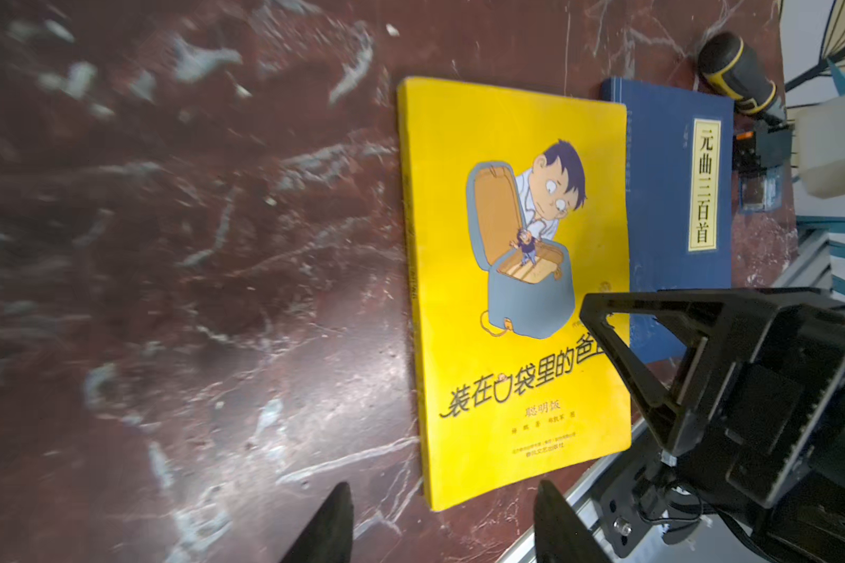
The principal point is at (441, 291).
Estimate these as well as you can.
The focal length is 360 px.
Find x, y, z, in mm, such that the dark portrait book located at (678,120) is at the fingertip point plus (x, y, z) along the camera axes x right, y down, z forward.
171, -169, 163

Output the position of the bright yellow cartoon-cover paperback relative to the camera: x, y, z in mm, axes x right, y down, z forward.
39, -70, 197

